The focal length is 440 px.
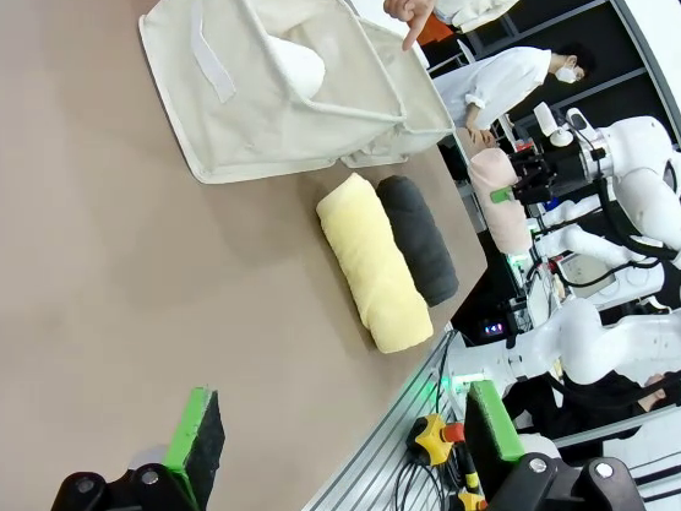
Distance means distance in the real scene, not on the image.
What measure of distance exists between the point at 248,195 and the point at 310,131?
0.331 ft

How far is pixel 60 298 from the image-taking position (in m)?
0.265

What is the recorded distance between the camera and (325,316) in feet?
1.651

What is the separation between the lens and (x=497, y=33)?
3.767m

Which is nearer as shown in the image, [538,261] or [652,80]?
[538,261]

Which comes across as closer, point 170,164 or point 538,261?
point 170,164

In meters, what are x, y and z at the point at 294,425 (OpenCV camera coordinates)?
(-0.044, 0.163, 0.403)

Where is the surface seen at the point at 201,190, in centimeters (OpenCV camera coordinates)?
(-13.5, -6.4, 41.6)

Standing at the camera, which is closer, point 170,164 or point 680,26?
point 170,164

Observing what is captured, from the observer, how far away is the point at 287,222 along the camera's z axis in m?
0.509

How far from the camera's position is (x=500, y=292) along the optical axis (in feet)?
6.493

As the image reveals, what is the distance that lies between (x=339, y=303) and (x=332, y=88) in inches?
12.37

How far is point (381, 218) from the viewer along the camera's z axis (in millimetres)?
543

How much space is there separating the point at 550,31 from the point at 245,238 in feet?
13.889

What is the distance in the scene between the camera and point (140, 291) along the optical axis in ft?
1.059

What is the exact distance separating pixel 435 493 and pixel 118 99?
884 millimetres

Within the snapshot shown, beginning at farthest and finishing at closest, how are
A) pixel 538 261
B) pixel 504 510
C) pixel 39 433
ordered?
pixel 538 261, pixel 39 433, pixel 504 510

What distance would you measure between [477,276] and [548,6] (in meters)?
3.781

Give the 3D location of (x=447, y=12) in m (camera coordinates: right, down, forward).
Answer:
(0.748, -1.700, 2.732)

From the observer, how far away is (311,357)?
460mm

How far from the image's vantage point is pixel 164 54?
39.9cm

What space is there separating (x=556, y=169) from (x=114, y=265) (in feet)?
2.216

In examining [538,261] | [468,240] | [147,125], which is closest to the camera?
[147,125]
